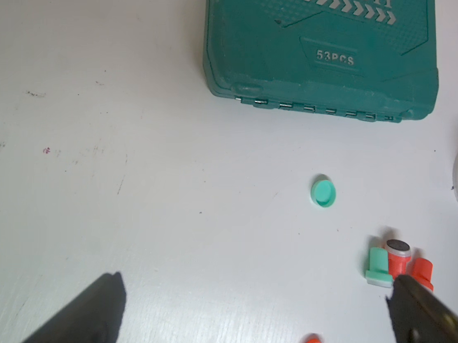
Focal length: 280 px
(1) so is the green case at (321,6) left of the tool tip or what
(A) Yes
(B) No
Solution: B
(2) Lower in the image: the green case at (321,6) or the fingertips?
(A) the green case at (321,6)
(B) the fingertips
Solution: B
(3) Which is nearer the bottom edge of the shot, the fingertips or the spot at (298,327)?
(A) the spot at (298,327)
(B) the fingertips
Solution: A
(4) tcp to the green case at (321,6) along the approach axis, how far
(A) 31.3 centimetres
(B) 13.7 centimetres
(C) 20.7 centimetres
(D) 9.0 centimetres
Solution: C
